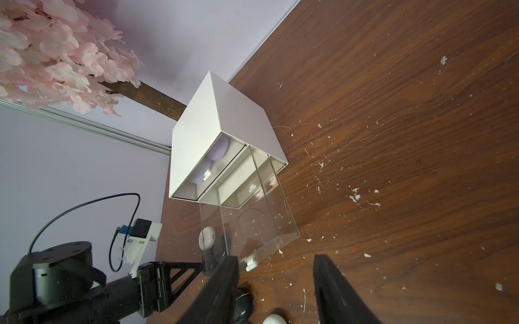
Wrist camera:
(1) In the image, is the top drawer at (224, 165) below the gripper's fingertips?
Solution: no
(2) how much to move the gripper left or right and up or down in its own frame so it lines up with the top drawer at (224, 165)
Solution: 7.4 centimetres to the left, 5.0 centimetres down
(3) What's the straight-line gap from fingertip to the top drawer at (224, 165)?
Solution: roughly 22.1 centimetres
